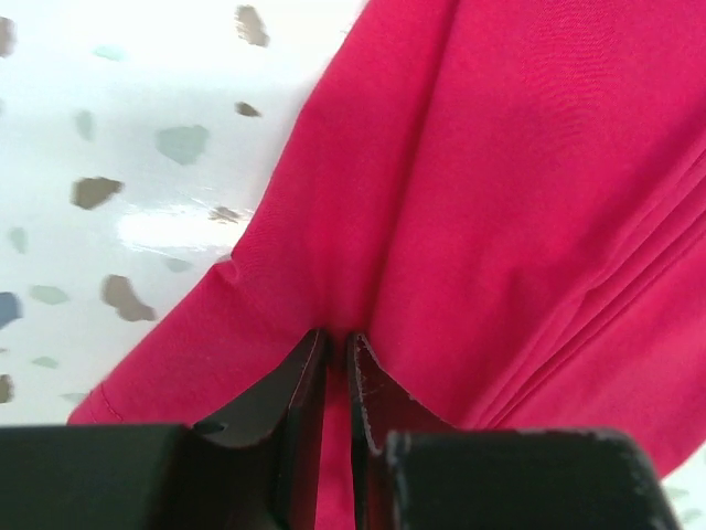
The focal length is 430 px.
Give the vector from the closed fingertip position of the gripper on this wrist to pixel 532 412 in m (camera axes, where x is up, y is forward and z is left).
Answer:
(-0.030, 0.015, -0.074)

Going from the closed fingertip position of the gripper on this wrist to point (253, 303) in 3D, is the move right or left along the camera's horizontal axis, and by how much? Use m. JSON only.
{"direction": "left", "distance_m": 0.026}

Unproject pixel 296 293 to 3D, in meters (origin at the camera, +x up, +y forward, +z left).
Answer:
(-0.008, 0.139, 0.021)

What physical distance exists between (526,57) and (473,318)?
0.08 m

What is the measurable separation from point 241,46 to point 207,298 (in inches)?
2.92

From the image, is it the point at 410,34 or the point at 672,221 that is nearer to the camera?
the point at 410,34

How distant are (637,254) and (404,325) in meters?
0.08

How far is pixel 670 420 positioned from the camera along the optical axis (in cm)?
16.9

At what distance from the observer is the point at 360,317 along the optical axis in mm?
144

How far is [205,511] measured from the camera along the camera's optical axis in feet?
0.14

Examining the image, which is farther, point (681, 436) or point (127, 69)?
point (681, 436)

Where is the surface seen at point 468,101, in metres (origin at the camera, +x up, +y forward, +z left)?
(0.047, 0.121, -0.031)

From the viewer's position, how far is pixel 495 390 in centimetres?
15.2

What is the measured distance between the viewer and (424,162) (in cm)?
12.7

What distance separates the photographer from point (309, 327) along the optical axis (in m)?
0.14

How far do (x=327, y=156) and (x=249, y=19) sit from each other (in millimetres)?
41

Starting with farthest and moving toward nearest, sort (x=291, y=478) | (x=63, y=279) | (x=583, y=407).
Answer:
1. (x=583, y=407)
2. (x=63, y=279)
3. (x=291, y=478)

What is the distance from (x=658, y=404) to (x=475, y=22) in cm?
15.5

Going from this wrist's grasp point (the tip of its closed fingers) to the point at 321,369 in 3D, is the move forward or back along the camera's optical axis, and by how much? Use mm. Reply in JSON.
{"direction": "back", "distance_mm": 20}

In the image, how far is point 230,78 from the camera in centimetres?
12.0

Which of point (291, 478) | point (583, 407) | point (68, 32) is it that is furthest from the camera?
point (583, 407)

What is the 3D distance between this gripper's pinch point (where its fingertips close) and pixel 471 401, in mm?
54

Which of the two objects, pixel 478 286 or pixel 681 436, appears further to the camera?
pixel 681 436

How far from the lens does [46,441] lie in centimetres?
3.3

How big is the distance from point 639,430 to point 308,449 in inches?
5.71

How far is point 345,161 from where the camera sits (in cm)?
12.5

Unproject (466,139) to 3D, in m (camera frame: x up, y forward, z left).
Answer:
(0.037, 0.125, -0.031)
